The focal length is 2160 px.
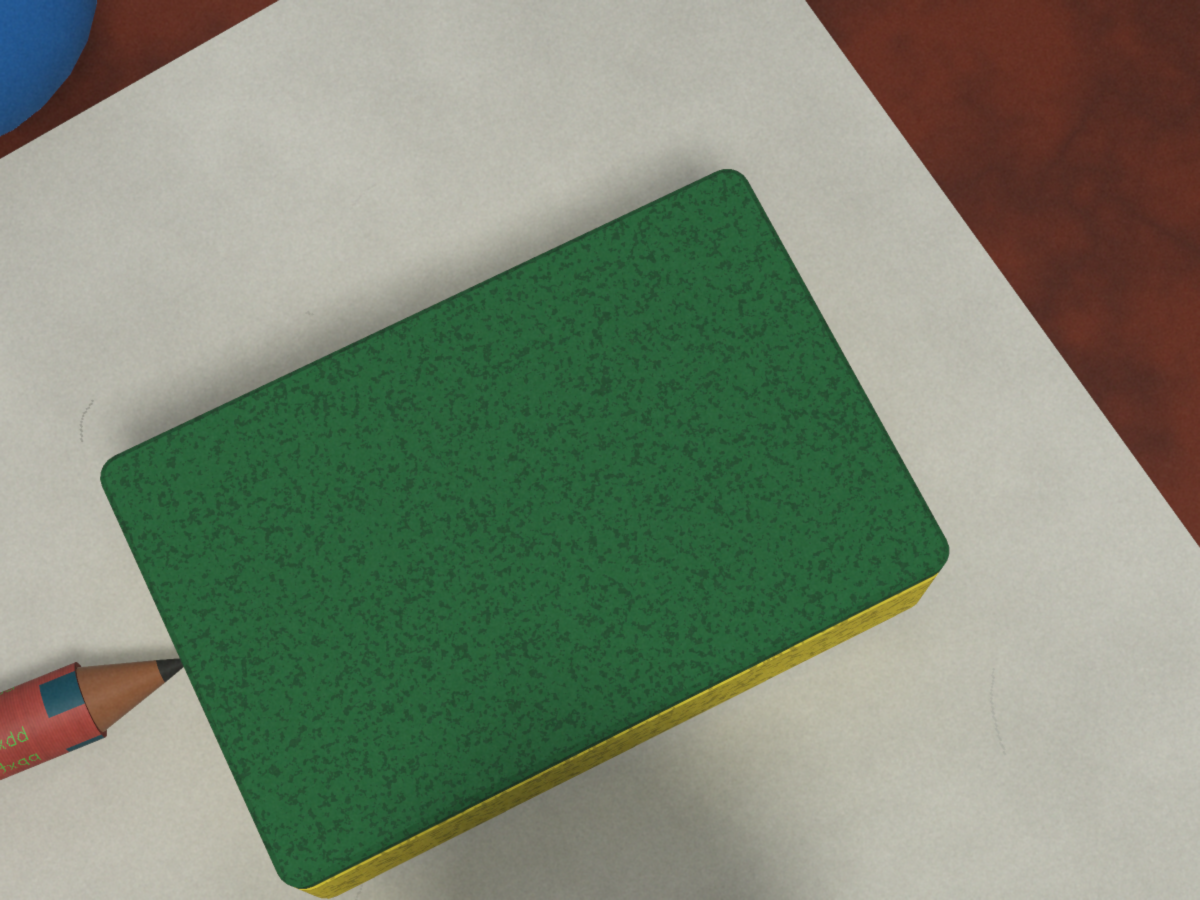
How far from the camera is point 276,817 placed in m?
0.321

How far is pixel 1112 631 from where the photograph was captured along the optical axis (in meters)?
0.361

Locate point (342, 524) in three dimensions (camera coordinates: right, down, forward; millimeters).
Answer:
(-40, 11, 332)

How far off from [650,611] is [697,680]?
0.041ft

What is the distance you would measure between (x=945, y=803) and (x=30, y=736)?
14.8 centimetres

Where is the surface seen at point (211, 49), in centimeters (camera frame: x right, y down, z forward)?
(-7.0, -7.2, 38.9)

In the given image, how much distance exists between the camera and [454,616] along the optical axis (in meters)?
0.328

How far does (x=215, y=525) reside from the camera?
332 mm

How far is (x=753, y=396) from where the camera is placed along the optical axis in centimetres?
33.7

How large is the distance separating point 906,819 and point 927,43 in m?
0.138

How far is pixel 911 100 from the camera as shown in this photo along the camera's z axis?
0.386m

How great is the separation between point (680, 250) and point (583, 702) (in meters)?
0.073

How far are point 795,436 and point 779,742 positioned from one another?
0.055 meters

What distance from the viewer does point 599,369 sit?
1.109ft

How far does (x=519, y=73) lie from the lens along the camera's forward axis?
0.387m

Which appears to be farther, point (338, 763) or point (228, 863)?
point (228, 863)

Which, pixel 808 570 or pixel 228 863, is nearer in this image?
pixel 808 570

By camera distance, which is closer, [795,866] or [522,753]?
[522,753]

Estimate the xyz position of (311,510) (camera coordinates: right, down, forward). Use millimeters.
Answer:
(-44, 9, 333)

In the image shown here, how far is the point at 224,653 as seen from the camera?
0.327 m

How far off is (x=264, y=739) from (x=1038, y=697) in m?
0.127
